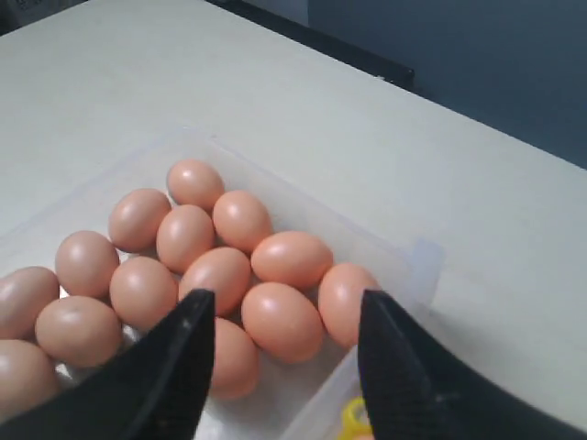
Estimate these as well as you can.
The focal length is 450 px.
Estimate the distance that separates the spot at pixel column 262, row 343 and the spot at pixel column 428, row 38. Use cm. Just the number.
71.7
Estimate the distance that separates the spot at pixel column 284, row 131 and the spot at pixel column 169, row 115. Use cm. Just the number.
13.4
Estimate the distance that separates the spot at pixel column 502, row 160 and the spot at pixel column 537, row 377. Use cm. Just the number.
20.8
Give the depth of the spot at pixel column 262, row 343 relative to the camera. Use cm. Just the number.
27.8
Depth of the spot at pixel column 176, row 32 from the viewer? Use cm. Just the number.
63.7
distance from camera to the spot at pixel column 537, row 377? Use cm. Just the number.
29.7
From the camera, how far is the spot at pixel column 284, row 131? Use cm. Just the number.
47.9
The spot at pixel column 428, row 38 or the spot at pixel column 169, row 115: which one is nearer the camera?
spot at pixel column 169, row 115
